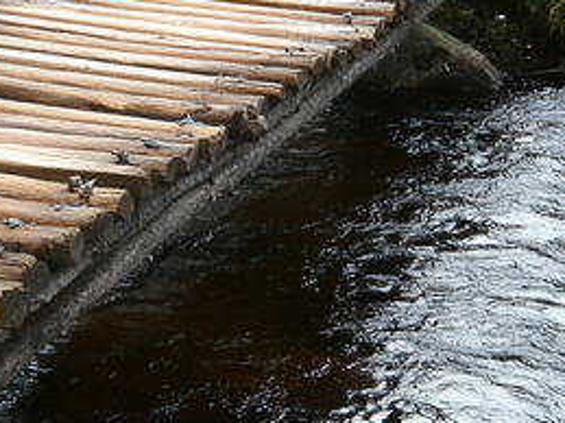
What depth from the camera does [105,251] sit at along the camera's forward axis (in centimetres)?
666

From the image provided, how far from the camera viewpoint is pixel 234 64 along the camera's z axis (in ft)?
28.8

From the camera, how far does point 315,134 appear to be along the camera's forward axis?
13.3m

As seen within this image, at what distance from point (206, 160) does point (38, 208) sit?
1498 mm

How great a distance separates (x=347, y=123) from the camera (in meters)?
13.7

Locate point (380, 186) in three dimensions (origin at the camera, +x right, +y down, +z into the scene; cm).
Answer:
(94, -26, 1177)

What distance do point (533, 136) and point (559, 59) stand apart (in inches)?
108

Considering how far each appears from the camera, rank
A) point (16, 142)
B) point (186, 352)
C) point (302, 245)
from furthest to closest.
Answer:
point (302, 245) > point (186, 352) > point (16, 142)

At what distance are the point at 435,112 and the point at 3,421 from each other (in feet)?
25.4

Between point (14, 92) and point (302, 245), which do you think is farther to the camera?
point (302, 245)

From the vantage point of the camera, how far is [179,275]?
9.81m

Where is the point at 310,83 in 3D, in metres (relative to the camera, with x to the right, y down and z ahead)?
(0.21, -0.99, 9.14)

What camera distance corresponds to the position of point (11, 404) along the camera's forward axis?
785 centimetres

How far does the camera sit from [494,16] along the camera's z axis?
1598cm

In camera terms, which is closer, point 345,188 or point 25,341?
point 25,341

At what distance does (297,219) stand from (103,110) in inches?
133

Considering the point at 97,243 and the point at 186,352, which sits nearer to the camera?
the point at 97,243

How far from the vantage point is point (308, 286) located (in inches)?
380

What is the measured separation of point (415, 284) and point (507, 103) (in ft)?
16.6

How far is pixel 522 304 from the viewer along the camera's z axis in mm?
9411

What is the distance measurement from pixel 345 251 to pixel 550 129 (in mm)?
3943

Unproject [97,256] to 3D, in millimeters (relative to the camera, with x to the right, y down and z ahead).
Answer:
(-1050, 255, 6596)

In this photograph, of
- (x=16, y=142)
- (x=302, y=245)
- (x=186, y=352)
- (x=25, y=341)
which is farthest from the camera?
(x=302, y=245)
